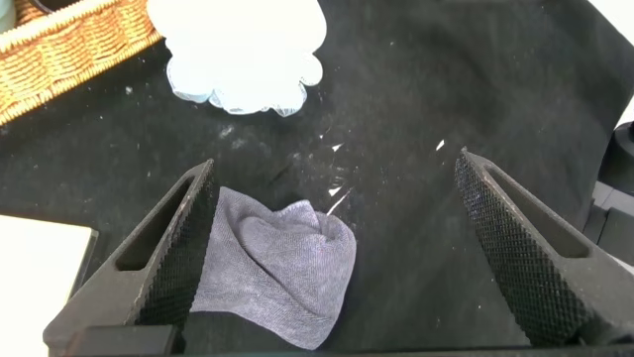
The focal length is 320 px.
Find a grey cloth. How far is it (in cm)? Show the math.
Location: (277, 263)
Endpoints: (262, 327), (293, 203)
Size in the image = √((293 − 262)² + (327 − 203)²) = 128 px
Real size ≈ 9.5 cm
Depth = focal length × real size / size in the image = 320 × 9.5 / 128 = 23.8 cm
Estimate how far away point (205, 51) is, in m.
0.242
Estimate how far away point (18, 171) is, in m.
0.230
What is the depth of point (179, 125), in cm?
27.8
